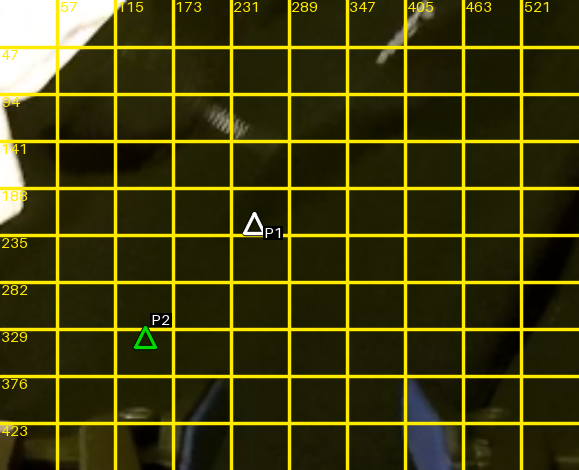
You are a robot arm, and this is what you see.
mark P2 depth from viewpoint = 0.279 m
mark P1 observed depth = 0.284 m
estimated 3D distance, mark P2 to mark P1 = 0.070 m
